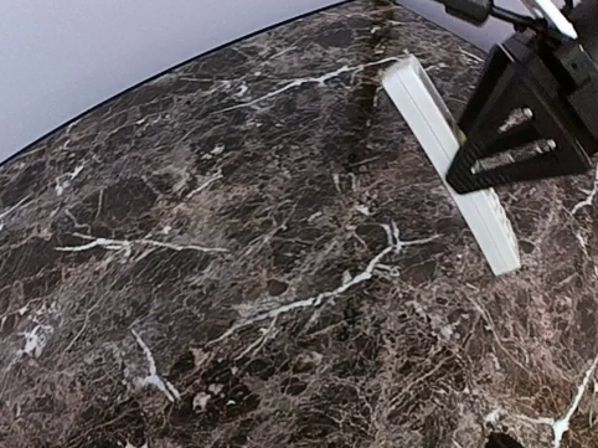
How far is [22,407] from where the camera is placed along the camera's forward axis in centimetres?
27.4

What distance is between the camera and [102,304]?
1.091 feet

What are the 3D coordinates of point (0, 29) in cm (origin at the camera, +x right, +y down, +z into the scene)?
(-32.5, -21.7, 35.4)

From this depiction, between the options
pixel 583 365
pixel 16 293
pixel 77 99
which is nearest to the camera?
pixel 583 365

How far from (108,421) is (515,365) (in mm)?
330

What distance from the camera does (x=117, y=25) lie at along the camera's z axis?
0.458 metres

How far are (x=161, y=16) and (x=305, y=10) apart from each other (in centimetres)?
26.6

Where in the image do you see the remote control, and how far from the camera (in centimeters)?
(448, 154), 22.2 centimeters

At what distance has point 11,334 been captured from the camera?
31.0cm

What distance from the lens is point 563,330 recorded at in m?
0.328

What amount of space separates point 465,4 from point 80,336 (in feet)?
1.171

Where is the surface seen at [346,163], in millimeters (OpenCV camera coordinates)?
(49, -63, 435)

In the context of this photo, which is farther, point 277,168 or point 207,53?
point 207,53

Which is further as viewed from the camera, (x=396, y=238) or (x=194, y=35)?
(x=194, y=35)

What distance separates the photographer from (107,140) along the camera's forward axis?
44.9cm

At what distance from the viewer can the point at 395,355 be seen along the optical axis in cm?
31.7

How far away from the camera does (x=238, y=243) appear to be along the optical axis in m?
0.373

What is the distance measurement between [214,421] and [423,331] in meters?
0.179
